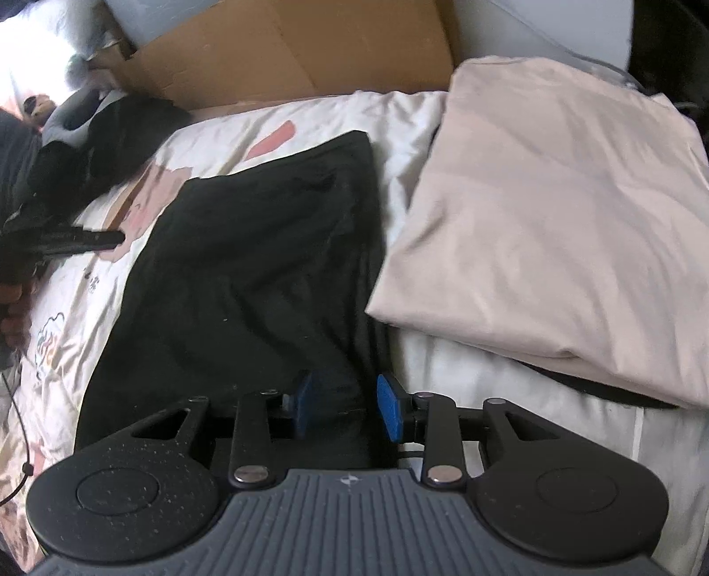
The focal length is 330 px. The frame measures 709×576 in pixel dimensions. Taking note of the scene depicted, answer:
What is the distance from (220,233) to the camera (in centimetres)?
26.6

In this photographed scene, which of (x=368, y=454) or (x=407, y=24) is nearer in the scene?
(x=368, y=454)

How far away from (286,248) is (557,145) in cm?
20.6

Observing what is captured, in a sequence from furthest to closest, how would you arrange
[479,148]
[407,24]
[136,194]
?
[136,194]
[407,24]
[479,148]

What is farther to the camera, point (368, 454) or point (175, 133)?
point (175, 133)

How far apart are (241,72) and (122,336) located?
476 millimetres

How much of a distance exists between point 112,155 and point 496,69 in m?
0.585

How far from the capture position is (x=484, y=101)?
214 mm

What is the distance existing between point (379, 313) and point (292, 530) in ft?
0.477

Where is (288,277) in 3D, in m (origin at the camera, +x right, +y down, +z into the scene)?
(-0.044, -0.016, 0.227)

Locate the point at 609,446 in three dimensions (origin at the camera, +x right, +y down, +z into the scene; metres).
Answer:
(0.142, 0.081, 0.127)

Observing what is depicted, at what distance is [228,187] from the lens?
291 mm

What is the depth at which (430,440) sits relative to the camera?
6.9 centimetres

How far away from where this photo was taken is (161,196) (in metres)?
0.388

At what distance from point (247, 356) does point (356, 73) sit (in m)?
0.383

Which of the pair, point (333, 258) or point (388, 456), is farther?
point (333, 258)

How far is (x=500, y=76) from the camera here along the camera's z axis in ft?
0.746

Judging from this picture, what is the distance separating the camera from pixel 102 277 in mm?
349

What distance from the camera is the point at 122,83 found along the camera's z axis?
0.550 m

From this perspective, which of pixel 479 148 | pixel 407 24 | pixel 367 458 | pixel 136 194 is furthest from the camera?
pixel 136 194

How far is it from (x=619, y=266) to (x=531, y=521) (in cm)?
14.9

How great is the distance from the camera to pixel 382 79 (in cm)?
35.8

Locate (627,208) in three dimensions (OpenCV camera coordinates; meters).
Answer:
(0.159, -0.053, 0.135)
